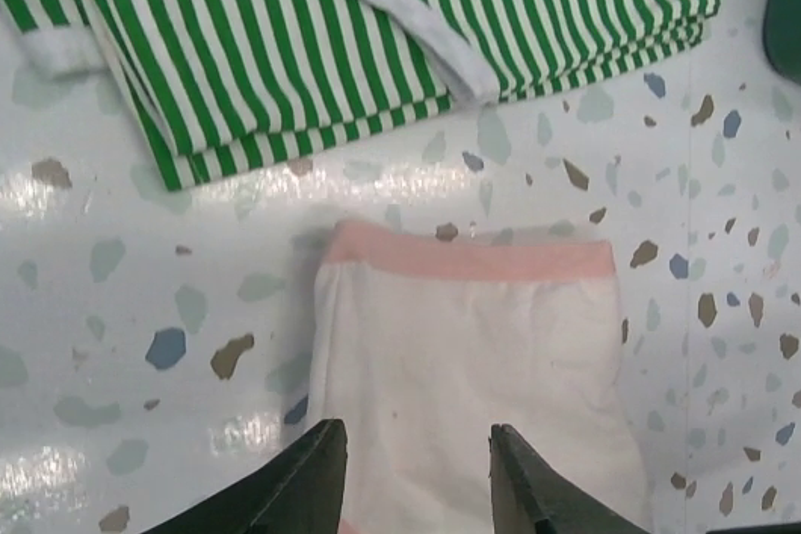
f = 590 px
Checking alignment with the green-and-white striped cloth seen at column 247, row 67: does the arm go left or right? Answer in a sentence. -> I'd say left.
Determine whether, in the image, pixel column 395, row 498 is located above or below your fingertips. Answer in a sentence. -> In the image, pixel column 395, row 498 is below the fingertips.
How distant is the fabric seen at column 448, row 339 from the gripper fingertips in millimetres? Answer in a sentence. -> The fingertips are 110 millimetres from the fabric seen at column 448, row 339.
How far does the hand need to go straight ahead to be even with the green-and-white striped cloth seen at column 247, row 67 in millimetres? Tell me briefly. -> About 119 millimetres, forward only.
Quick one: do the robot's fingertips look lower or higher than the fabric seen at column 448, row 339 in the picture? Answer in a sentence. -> The robot's fingertips are lower in the picture.
